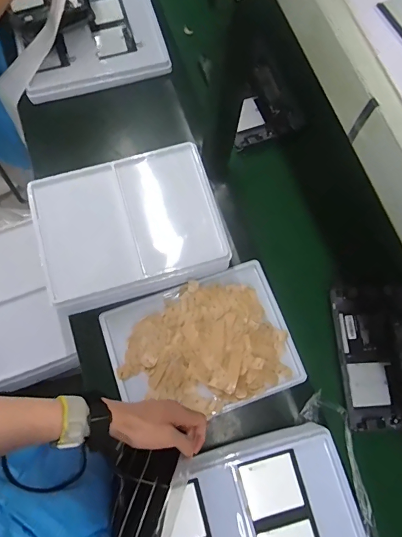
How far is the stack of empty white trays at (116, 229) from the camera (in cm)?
73.8
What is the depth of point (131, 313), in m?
0.685
